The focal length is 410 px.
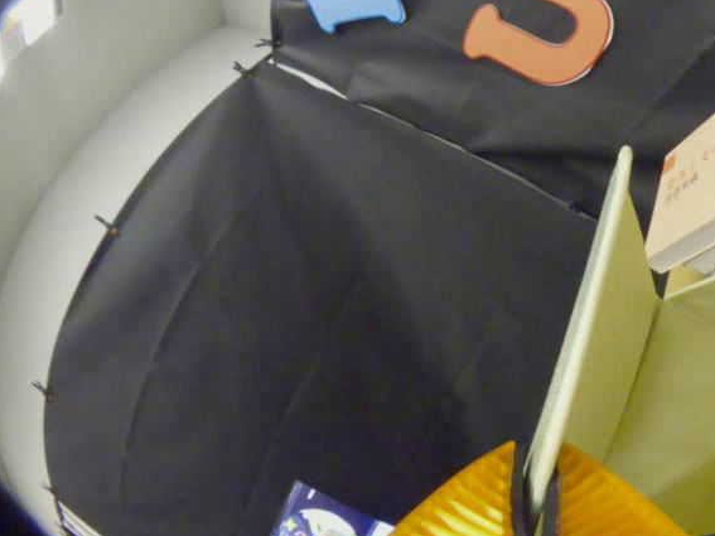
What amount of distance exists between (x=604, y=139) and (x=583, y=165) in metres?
0.115

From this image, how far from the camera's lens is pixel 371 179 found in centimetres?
109.3

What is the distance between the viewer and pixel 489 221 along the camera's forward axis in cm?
99.0

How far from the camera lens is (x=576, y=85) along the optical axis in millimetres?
689

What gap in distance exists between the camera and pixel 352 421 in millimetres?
991

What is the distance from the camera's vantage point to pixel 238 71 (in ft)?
4.256

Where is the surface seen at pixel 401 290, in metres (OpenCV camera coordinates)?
(0.111, 0.065, 1.025)

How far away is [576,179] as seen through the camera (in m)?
0.903

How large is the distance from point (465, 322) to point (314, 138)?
2.442 ft

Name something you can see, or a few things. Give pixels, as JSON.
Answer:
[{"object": "storage box lid", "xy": [598, 323]}]

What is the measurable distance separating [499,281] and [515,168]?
14.43 inches

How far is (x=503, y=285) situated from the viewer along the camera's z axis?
3.148 ft

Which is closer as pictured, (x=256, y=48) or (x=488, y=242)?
(x=488, y=242)

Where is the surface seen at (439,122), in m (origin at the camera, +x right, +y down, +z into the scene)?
(0.202, -0.467, 1.069)

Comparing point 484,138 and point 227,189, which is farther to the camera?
point 227,189

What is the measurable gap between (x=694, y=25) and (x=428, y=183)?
774 millimetres

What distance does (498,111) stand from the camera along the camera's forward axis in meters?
0.898

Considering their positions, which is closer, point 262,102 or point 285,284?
point 285,284
